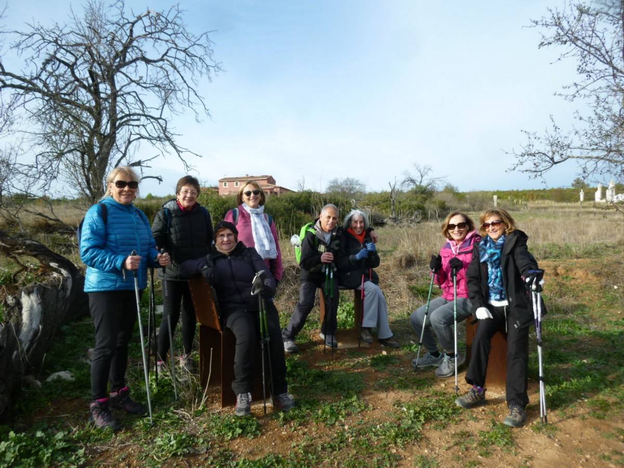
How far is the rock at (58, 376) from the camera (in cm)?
398.8
